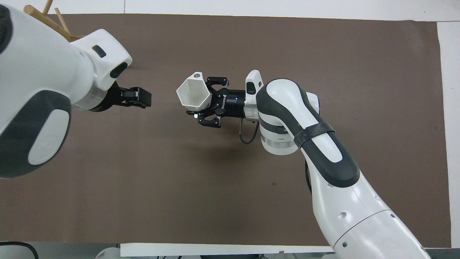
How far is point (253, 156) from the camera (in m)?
0.844
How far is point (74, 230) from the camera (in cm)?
80.6
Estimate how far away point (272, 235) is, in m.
0.818
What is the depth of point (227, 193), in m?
0.837
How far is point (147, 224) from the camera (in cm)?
82.1
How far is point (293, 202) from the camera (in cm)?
83.5
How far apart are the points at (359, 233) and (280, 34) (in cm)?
72.4
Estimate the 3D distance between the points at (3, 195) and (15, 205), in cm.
5.6
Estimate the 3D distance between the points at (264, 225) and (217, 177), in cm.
22.4
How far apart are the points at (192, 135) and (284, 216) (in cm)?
41.7
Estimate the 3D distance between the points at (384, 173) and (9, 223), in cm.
127.3
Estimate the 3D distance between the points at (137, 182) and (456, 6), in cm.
130.7
